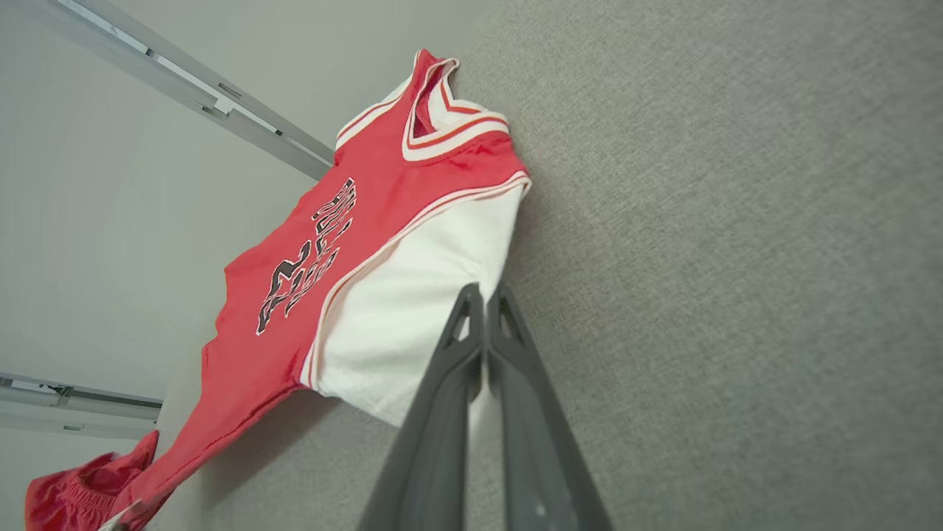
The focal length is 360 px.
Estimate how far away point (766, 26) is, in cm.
14.9
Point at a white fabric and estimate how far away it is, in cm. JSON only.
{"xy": [391, 310], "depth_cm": 15.1}
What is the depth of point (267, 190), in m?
0.767
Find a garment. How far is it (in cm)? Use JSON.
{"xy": [423, 157], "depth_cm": 23.5}
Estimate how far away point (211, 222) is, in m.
0.783
